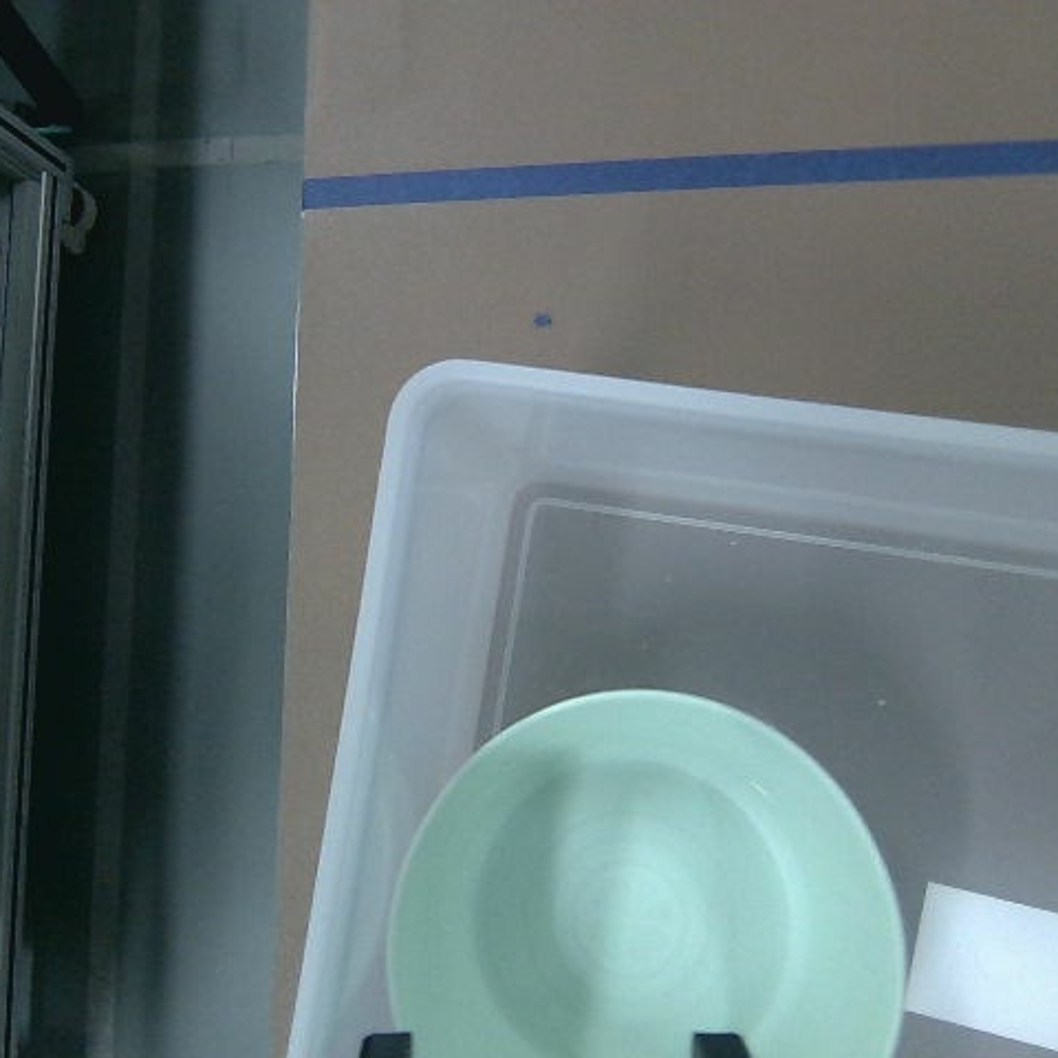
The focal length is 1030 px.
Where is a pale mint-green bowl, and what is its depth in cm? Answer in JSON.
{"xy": [640, 876], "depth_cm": 28.9}
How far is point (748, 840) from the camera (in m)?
0.283
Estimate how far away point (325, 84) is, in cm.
32.8
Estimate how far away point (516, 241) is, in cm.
31.3
